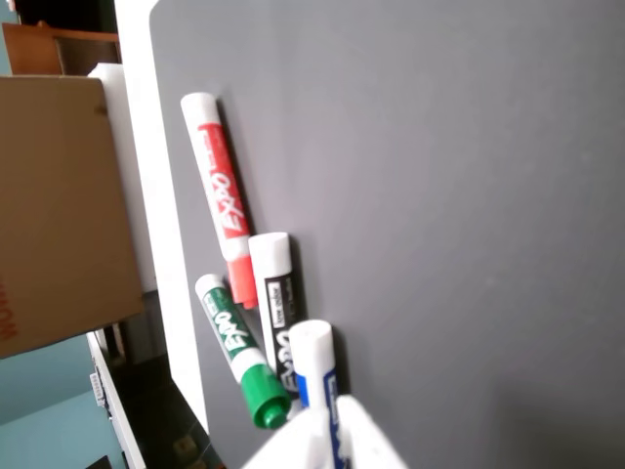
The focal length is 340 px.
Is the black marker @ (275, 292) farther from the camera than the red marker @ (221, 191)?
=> Nope
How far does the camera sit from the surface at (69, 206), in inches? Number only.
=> 22.9
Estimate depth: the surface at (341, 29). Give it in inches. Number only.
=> 4.6
